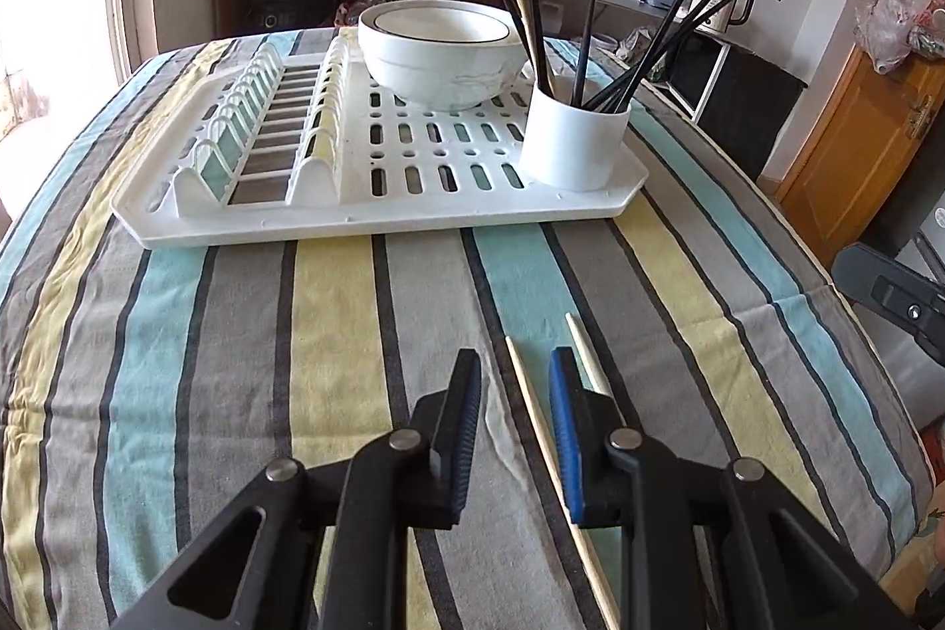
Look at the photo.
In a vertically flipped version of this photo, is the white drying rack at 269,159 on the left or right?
left
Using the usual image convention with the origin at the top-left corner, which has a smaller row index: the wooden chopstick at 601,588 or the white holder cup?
the white holder cup
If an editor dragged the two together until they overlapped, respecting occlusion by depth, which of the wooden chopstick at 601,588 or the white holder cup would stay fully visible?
the wooden chopstick
